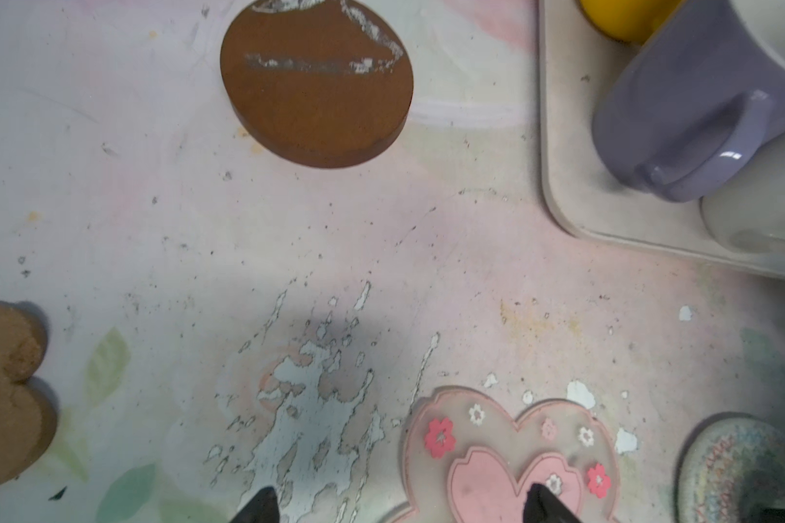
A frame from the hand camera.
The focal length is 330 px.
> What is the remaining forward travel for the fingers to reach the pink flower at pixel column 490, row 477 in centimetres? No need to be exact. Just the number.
5
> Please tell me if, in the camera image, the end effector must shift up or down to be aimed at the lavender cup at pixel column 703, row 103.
up
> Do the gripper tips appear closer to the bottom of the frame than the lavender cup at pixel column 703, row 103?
yes
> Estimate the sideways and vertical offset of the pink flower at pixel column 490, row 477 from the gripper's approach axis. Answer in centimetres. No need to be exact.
right 5 / down 6
